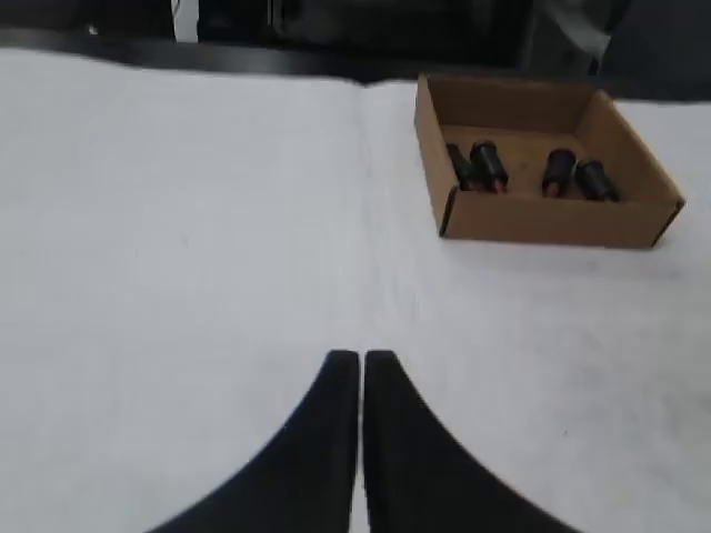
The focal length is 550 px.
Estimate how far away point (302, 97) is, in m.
0.48
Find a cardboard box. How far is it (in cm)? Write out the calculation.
Pixel: (550, 222)
Edge pixels: (421, 155), (663, 169)
Apparent size = √((663 − 421)² + (169 − 155)²) = 242 px
True size ≈ 16.4 cm
Depth = focal length × true size ÷ apparent size = 550 × 16.4 ÷ 242 = 37.3 cm
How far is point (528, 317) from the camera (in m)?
0.32
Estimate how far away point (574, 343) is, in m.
0.31
